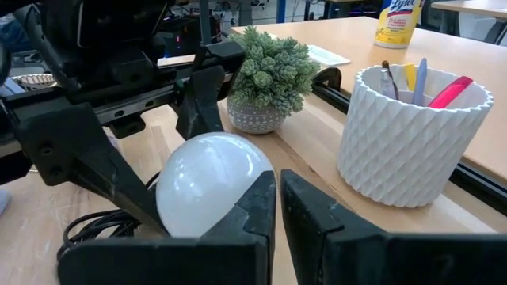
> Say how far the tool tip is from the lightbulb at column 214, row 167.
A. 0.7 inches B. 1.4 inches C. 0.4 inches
B. 1.4 inches
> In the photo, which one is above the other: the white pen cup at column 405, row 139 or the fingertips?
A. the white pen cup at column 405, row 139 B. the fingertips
A. the white pen cup at column 405, row 139
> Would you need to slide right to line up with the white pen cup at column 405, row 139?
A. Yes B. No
A. Yes
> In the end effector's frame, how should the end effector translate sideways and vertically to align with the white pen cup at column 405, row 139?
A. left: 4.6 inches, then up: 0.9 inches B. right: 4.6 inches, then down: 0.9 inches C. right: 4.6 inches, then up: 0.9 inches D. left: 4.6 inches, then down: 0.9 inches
B. right: 4.6 inches, then down: 0.9 inches
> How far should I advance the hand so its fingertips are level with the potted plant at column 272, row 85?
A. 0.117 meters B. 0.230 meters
B. 0.230 meters
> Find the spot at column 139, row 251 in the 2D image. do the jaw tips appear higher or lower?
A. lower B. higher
B. higher
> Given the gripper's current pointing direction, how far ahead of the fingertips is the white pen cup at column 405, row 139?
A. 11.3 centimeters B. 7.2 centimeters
A. 11.3 centimeters
